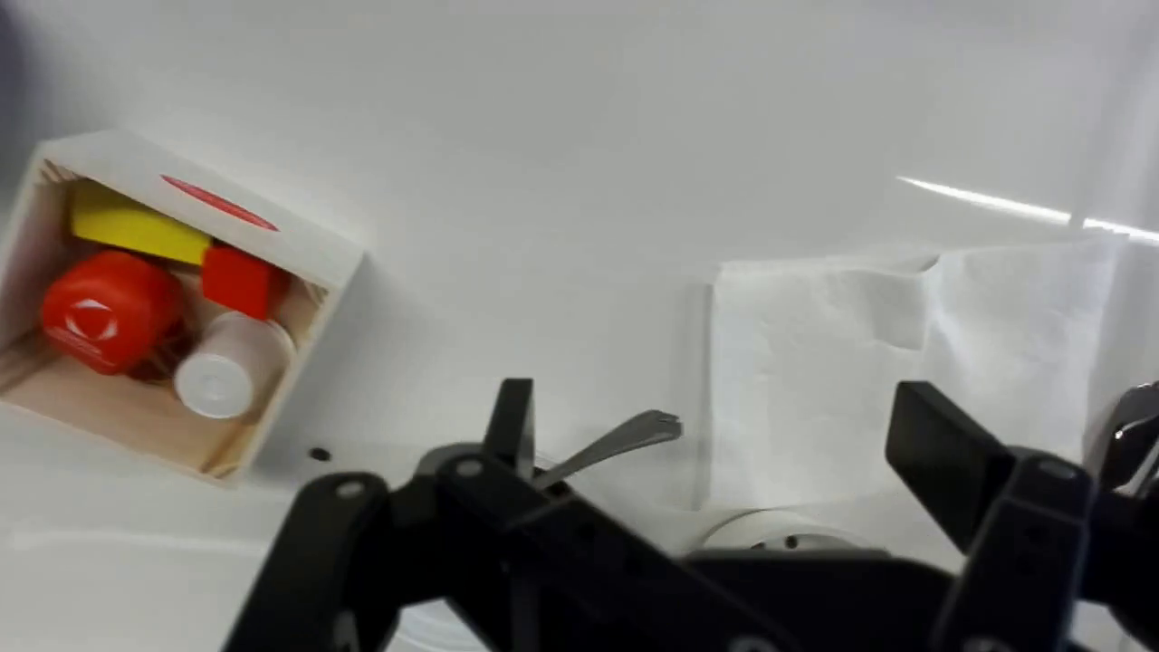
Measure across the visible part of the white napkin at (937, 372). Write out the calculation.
Real size ≈ 26.9 cm
Edges: (711, 388), (1096, 361)
Size in pixels = √((1096 - 711)² + (388 - 361)²) = 386 px
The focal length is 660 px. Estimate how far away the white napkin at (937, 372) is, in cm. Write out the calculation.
Distance from the camera = focal length · real size / size in pixels = 660 · 26.9 / 386 = 46.0 cm
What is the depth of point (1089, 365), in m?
0.456
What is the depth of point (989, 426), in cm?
46.3
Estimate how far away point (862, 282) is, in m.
0.412
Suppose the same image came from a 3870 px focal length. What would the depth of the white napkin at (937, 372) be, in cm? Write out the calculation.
Distance from the camera = focal length · real size / size in pixels = 3870 · 26.9 / 386 = 269.7 cm
